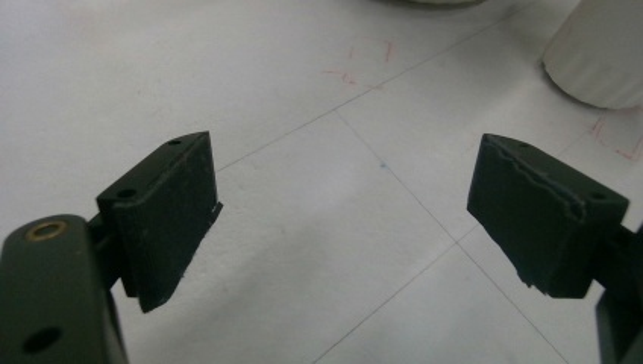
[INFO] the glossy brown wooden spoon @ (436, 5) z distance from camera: not in this picture
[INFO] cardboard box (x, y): not found
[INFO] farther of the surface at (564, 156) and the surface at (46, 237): the surface at (564, 156)
